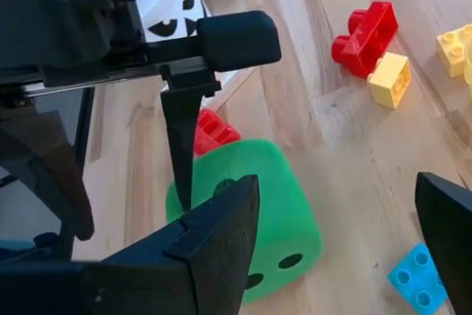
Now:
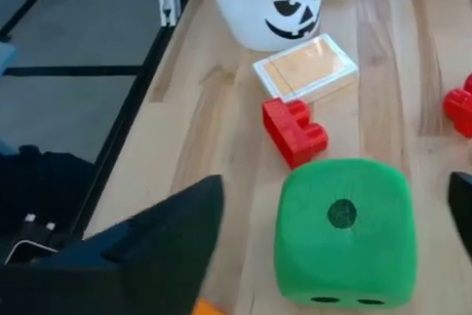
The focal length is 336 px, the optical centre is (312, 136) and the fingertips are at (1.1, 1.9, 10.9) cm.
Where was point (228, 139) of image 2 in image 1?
[160, 168]
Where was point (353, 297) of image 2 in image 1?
[272, 261]
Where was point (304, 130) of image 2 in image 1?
[212, 137]
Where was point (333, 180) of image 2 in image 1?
[212, 168]
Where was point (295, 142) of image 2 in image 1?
[205, 151]
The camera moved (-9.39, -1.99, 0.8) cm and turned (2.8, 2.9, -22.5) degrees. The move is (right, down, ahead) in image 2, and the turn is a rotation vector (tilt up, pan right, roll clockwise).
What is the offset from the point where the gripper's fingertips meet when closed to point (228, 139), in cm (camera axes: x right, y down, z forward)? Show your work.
Match in image 1: (160, 168)
Lens distortion: small
Without the rotation = (160, 168) rotated by (-2.8, -2.9, 22.5) degrees = (135, 119)
Disparity in x = 135 - 228 = -93 px
Pixels from centre = 135 - 312 = -177 px
Depth = (focal length * move right - pixels from centre * move ahead) / disparity = (336 * (-9.39) - (-177) * 0.8) / (-93) = (-3155.04 - (-141.6)) / (-93) = -3013.44 / (-93) = 32.4 cm
Right of the camera = (x - centre x) * depth / focal length = (228 - 312) * 32.4 / 336 = -8.1 cm
Down from the camera = (y - centre y) * depth / focal length = (139 - 136) * 32.4 / 336 = 0.3 cm
From the fingertips = (right, down, depth) - fingertips = (-8.1, 0.3, 32.4) - (1.1, 1.9, 10.9) = (-9.2, -1.6, 21.5) cm
Is that point where the fingertips would close? no
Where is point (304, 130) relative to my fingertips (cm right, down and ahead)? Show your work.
Match in image 1: (212, 137)
Lens distortion: small
Without the rotation = (212, 137) rotated by (-2.8, -2.9, 22.5) degrees = (198, 111)
Disparity in x = 198 - 304 = -106 px
Pixels from centre = 198 - 312 = -114 px
Depth = (focal length * move right - pixels from centre * move ahead) / disparity = (336 * (-9.39) - (-114) * 0.8) / (-106) = (-3155.04 - (-91.2)) / (-106) = -3063.84 / (-106) = 28.9 cm
Right of the camera = (x - centre x) * depth / focal length = (304 - 312) * 28.9 / 336 = -0.7 cm
Down from the camera = (y - centre y) * depth / focal length = (130 - 136) * 28.9 / 336 = -0.5 cm
From the fingertips = (right, down, depth) - fingertips = (-0.7, -0.5, 28.9) - (1.1, 1.9, 10.9) = (-1.8, -2.4, 18.0) cm
Is that point where the fingertips would close? no
